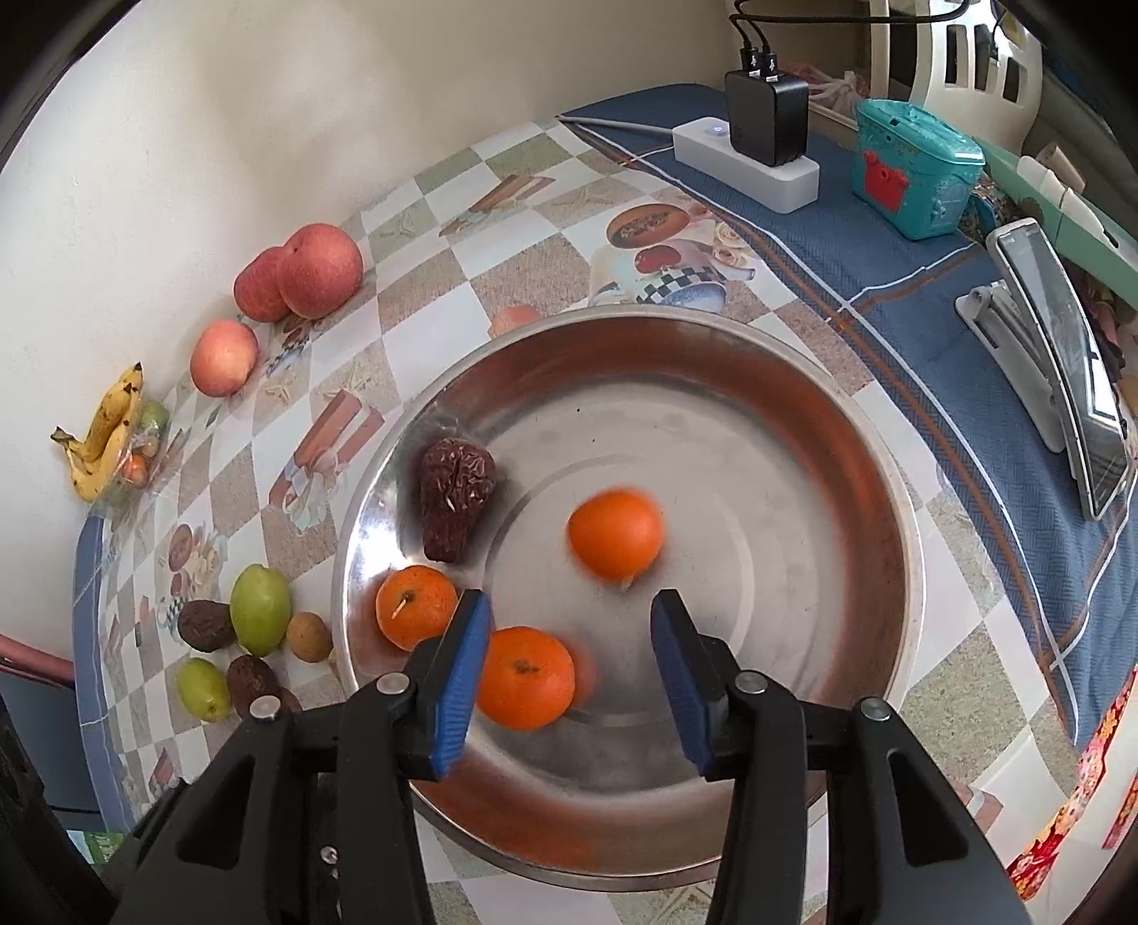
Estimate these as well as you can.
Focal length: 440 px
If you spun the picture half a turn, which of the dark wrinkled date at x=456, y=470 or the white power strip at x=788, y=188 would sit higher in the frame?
The dark wrinkled date
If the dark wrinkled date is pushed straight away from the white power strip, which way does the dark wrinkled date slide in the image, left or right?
Left
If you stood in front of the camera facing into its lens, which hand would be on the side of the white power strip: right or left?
Left
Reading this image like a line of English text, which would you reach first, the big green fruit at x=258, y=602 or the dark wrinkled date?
The big green fruit
